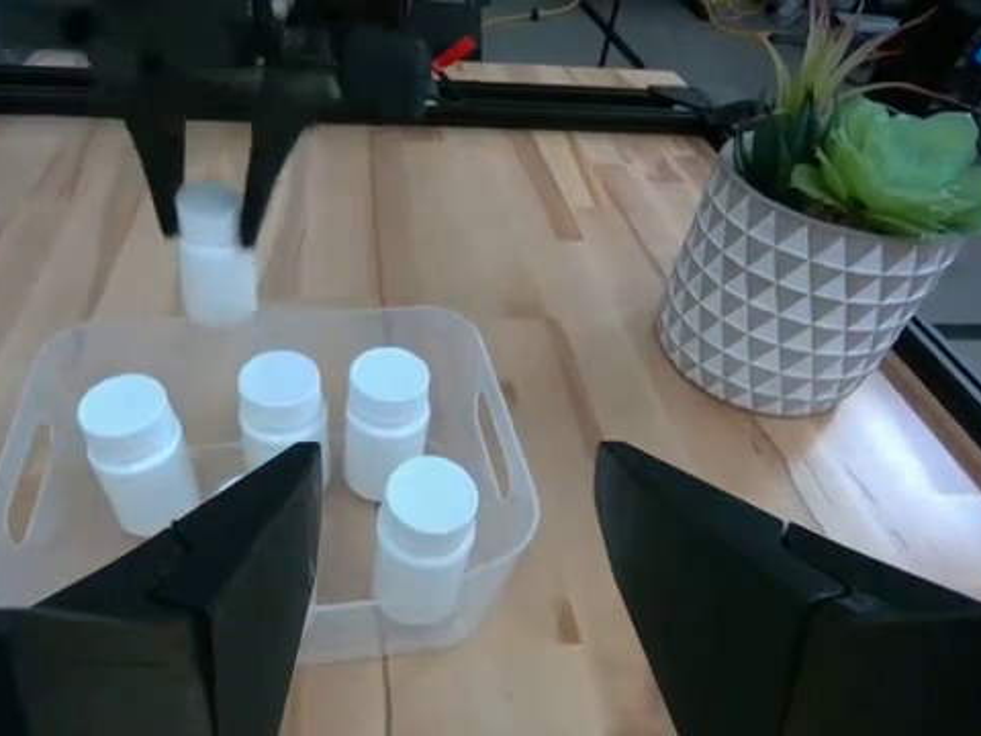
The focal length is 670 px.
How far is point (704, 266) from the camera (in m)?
0.385
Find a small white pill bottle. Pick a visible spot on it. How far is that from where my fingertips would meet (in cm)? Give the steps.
Where the fingertips would meet: pixel (475, 477), depth ~ 10.9 cm
Small white pill bottle: pixel (430, 499), depth ~ 25.1 cm
Forward = object depth - fingertip depth = 25.1 - 10.9 = 14.2 cm
Right of the fingertips ~ -0.3 cm
Down from the fingertips ~ 3.3 cm
Straight-line distance = sqrt(forward**2 + right**2 + down**2) = sqrt(14.2**2 + (-0.3)**2 + 3.3**2) = 14.6 cm
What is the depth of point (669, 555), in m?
0.087
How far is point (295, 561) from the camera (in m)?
0.084
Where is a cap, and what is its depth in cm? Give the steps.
Position in the image: (131, 428)
Edges: (108, 378), (143, 459)
Apparent size = sqrt((143 - 108)**2 + (459 - 378)**2) = 88 px
Physical size ~ 3.8 cm
Distance from the camera = focal length * physical size / apparent size = 670 * 3.8 / 88 = 28.9 cm
